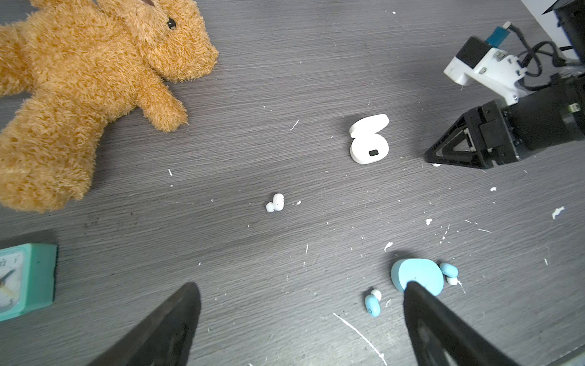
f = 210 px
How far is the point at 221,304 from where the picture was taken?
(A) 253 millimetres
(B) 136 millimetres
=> A
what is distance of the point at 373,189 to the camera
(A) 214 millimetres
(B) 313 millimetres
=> B
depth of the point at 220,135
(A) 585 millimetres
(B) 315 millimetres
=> B
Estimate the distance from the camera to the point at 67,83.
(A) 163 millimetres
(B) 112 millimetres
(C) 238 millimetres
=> C
